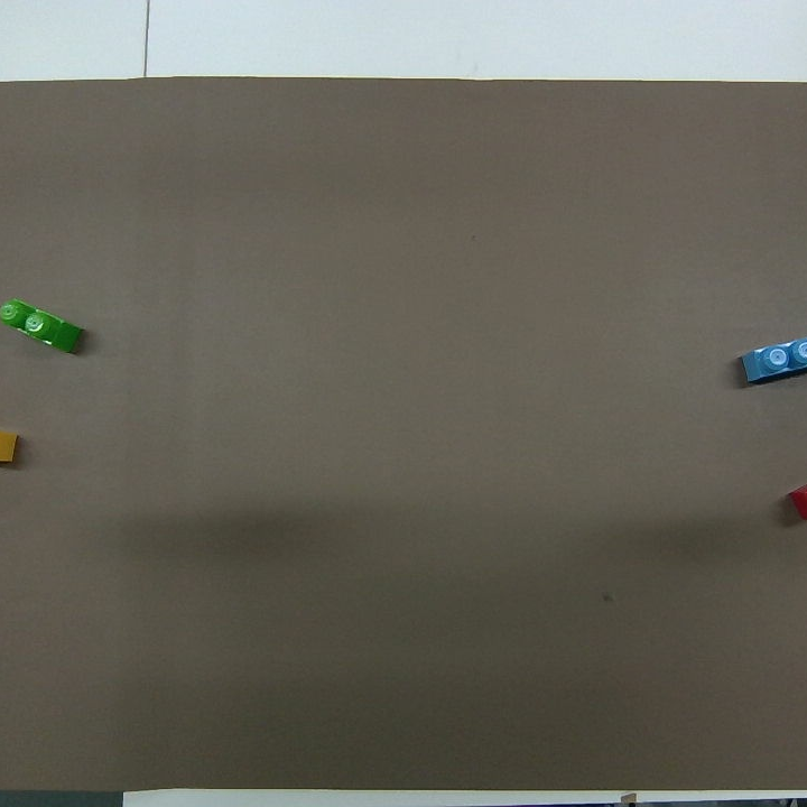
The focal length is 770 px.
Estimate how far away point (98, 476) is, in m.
0.84
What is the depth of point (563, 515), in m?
0.84
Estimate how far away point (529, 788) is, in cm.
81.2
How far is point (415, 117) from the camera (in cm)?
89.4
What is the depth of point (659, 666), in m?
0.82
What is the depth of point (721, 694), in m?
0.82
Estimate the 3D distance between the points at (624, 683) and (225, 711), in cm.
42.6
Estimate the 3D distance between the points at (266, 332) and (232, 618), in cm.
31.7
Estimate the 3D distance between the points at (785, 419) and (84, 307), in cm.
79.8
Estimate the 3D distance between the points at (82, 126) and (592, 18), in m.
0.61
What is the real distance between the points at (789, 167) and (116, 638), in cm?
91.5
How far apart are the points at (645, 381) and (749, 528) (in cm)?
19.7
